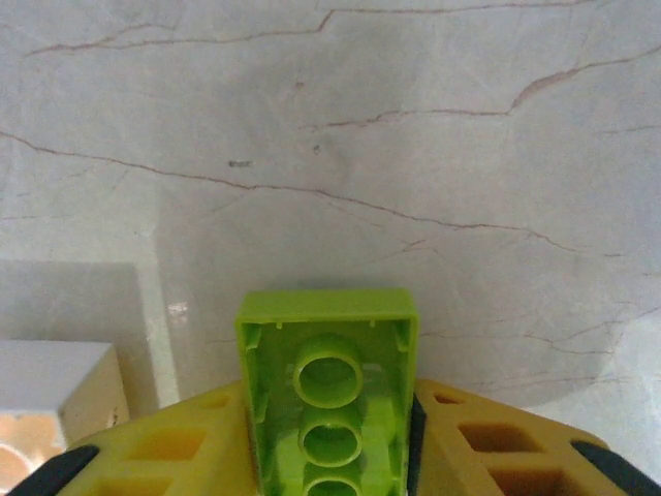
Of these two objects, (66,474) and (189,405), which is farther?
(189,405)

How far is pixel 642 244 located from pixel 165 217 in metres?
0.092

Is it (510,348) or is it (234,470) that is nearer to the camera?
(234,470)

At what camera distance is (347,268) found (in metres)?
0.081

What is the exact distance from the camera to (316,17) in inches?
2.53

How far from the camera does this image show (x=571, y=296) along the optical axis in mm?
83

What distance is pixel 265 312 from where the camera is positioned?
0.074 metres

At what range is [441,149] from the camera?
0.072m

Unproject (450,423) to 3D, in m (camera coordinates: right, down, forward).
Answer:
(0.021, 0.030, 0.069)

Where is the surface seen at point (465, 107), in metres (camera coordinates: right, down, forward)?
(0.024, -0.024, 0.069)

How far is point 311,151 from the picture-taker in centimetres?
7.2

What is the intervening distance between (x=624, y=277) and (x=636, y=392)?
0.031 metres

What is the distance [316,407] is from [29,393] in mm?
52

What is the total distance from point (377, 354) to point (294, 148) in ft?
0.140

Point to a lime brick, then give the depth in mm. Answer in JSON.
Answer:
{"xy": [329, 342], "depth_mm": 77}

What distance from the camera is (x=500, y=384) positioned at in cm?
9.1

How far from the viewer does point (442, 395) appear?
0.080 metres
